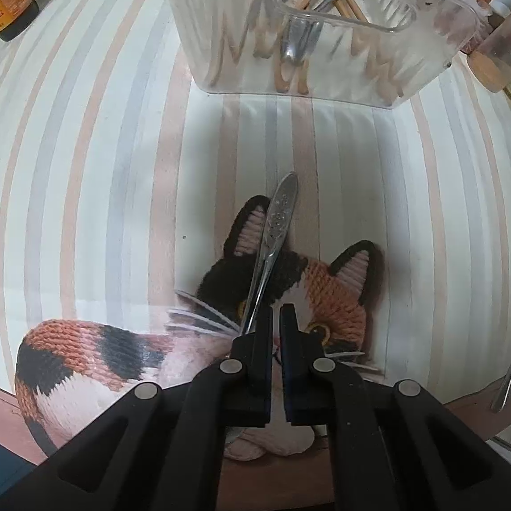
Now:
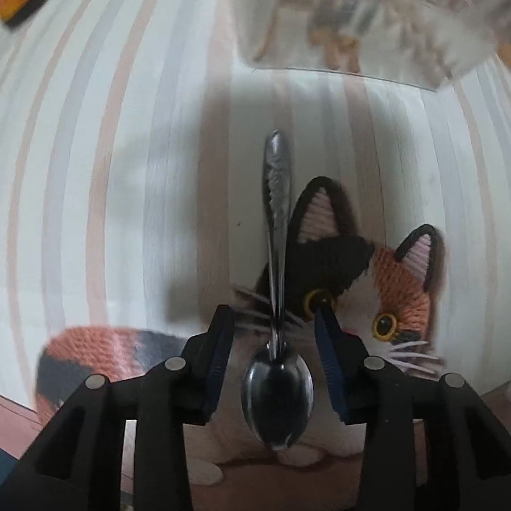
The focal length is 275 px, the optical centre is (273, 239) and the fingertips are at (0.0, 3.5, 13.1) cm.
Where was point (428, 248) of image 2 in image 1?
[366, 263]
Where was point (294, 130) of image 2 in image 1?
[238, 152]
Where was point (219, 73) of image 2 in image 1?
[178, 97]
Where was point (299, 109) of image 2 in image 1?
[245, 132]
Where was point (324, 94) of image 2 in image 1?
[270, 117]
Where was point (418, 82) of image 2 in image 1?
[370, 100]
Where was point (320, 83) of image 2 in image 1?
[268, 106]
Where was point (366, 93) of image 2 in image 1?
[313, 113]
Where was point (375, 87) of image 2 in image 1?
[323, 107]
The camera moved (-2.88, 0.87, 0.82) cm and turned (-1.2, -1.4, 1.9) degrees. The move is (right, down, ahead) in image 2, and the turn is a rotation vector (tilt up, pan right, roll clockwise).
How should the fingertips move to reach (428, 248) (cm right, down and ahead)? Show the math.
Same point in image 1: (366, 263)
Lens distortion: too large to triangulate
Estimated depth: about 13.6 cm
Right of the camera: about 8.6 cm
Down from the camera: about 0.5 cm
From the fingertips = (right, down, depth) - fingertips = (8.6, 0.5, 13.6) - (0.0, 3.5, 13.1) = (8.6, -3.0, 0.5) cm
Between the fingers? no
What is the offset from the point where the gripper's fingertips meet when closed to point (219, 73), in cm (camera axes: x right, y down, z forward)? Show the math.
Same point in image 1: (178, 97)
Lens distortion: too large to triangulate
Estimated depth: about 13.6 cm
Right of the camera: about -3.1 cm
Down from the camera: about -9.6 cm
From the fingertips = (right, down, depth) - fingertips = (-3.1, -9.6, 13.6) - (0.0, 3.5, 13.1) = (-3.1, -13.1, 0.5) cm
Between the fingers? no
